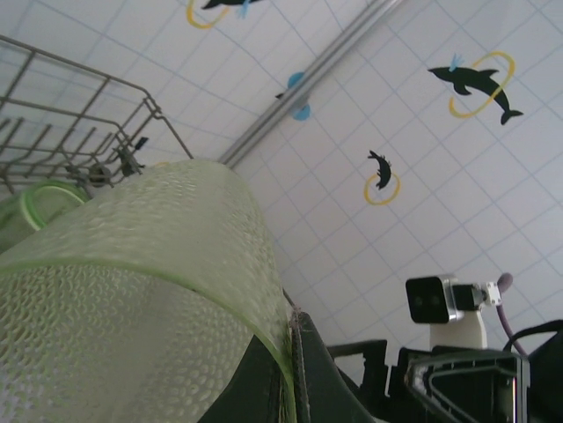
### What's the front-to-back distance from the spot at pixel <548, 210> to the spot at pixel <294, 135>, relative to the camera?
Roughly 7.4 in farther from the camera.

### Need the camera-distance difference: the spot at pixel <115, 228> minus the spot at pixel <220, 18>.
I'd say -17.1 in.

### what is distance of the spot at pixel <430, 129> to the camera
27.3 in or so.

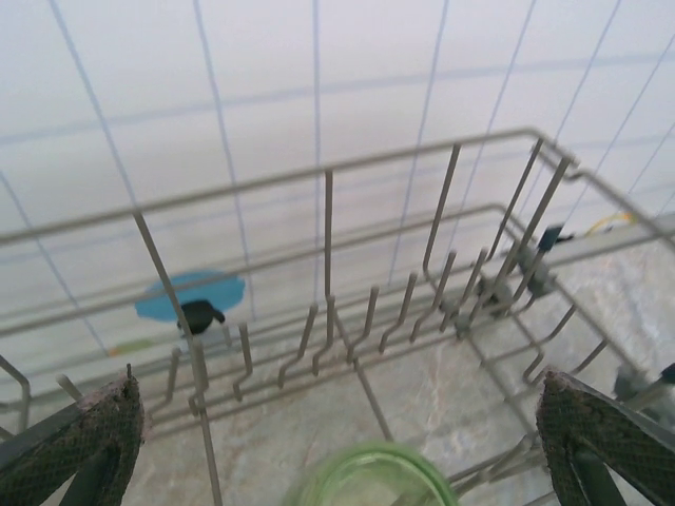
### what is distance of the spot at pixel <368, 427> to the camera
12.0 in or so.

